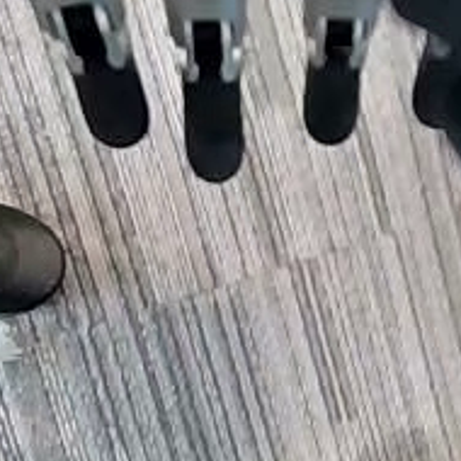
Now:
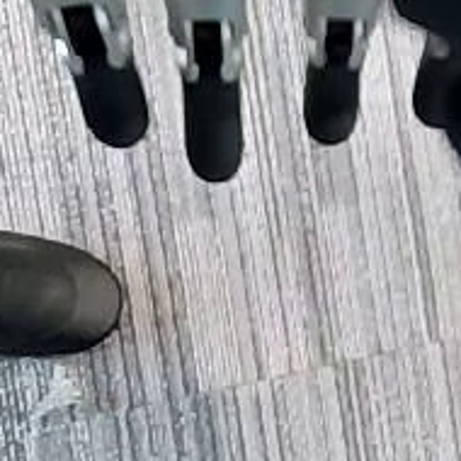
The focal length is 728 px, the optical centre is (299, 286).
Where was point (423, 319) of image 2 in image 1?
[373, 213]
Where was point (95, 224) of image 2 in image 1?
[31, 151]
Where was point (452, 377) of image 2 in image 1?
[408, 267]
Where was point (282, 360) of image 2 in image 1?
[236, 266]
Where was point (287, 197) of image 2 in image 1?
hidden
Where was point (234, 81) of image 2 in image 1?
on the gripper
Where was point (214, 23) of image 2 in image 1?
on the gripper
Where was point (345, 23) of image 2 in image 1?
on the gripper
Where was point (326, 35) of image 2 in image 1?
on the gripper
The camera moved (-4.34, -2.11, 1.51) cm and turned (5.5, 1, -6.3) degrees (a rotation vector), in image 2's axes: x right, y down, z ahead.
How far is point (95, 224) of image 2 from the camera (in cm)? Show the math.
Match in image 1: (31, 151)
Lens distortion: small
Without the rotation = (31, 151) rotated by (-5.5, -1, 6.3) degrees = (33, 193)
Shift in x = 33 - 95 = -62 px
Pixels from centre = 33 - 299 = -266 px
Depth = (focal length * move right - pixels from centre * move ahead) / shift = (728 * (-4.34) - (-266) * 1.51) / (-62) = (-3159.52 - (-401.66)) / (-62) = -2757.86 / (-62) = 44.5 cm
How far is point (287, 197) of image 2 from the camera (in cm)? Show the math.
Match in image 1: hidden, so can't triangulate
Estimated depth ≈ 50.0 cm
